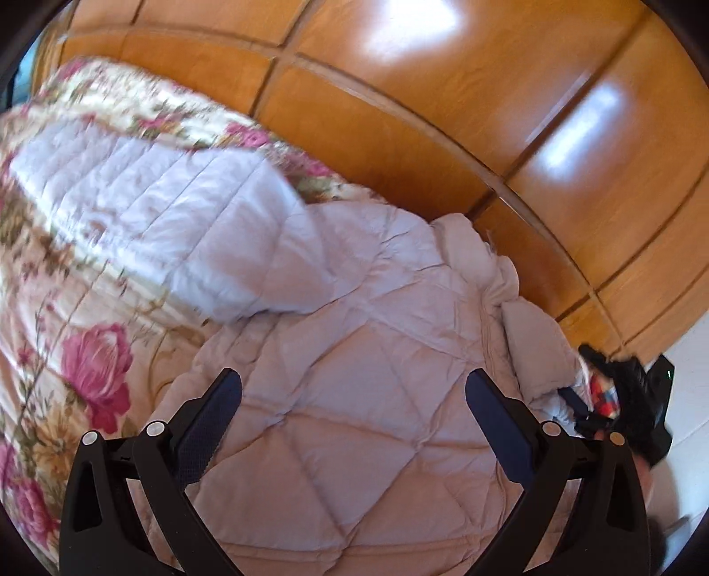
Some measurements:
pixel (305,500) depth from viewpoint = 4in
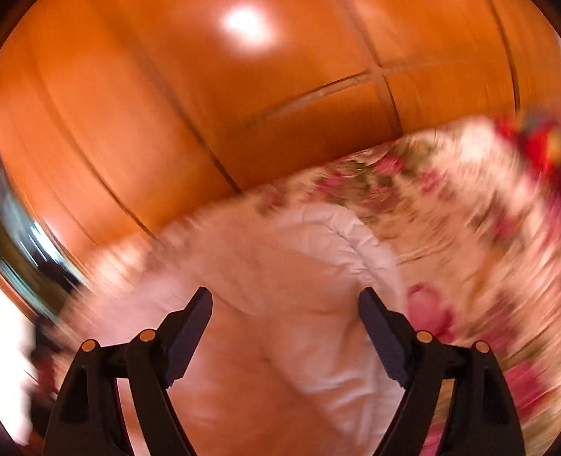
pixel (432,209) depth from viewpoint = 8in
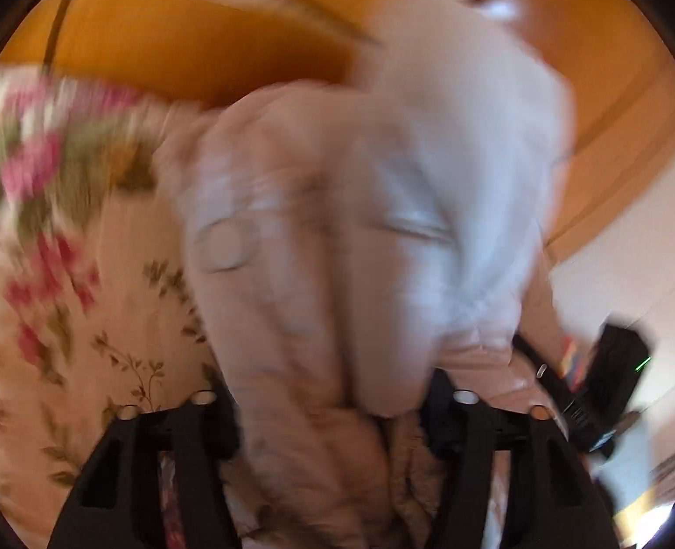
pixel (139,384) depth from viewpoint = 4in
